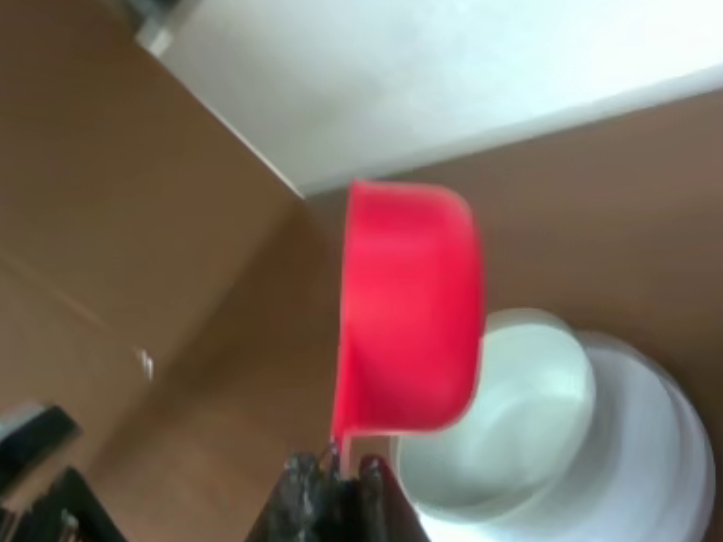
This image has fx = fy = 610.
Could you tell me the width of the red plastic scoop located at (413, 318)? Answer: 0.9 inches.
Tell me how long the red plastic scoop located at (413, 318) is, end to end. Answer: 1.7 inches.
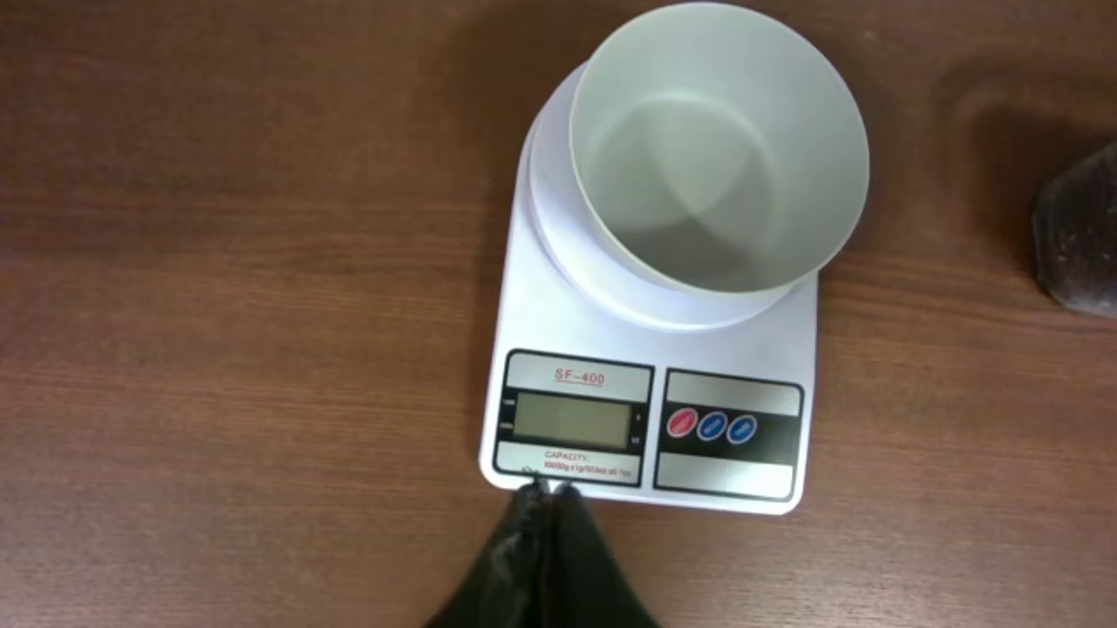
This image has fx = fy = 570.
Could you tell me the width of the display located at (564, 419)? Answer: 0.7 inches.
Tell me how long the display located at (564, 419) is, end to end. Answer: 2.0 inches.
